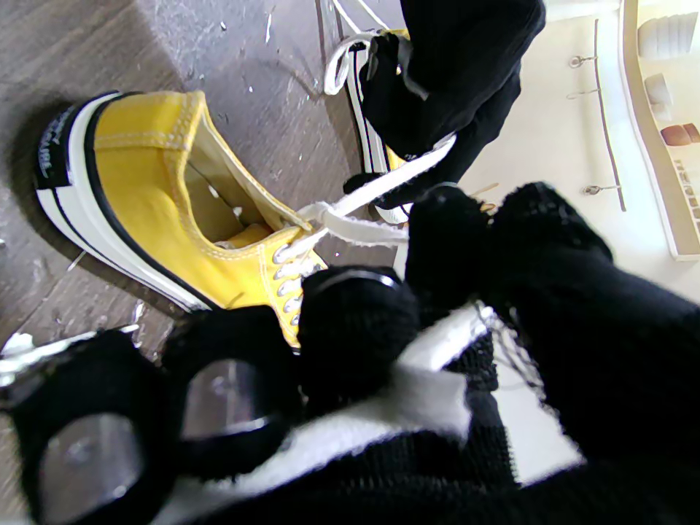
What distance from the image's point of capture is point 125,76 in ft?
0.563

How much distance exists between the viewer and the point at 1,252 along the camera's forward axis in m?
0.122

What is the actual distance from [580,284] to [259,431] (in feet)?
0.174

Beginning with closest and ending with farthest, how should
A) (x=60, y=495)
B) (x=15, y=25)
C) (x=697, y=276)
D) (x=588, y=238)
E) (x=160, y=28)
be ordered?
(x=60, y=495), (x=588, y=238), (x=15, y=25), (x=160, y=28), (x=697, y=276)

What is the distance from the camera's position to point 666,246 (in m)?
0.542

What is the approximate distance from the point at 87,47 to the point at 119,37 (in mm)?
19

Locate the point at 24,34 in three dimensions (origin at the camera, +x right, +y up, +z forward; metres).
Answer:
(-0.114, 0.080, 0.128)

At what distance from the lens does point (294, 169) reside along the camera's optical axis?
356 mm

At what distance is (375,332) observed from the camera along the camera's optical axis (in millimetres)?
66

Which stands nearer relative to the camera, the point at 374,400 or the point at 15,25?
the point at 374,400

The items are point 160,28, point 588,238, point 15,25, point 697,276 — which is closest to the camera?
point 588,238

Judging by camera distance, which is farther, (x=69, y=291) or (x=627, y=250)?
(x=627, y=250)

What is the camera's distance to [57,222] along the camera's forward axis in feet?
0.443

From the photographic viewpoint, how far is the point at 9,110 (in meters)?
0.124

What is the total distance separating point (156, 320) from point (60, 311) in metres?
0.052

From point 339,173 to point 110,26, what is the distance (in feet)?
1.073

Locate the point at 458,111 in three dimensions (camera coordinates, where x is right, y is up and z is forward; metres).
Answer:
(0.050, 0.071, 0.193)

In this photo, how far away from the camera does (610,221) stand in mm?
589

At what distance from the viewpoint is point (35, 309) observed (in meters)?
0.133

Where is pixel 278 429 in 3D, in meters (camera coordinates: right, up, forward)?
(-0.011, -0.025, 0.059)

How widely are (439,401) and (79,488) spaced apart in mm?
53

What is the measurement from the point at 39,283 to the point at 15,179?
37mm
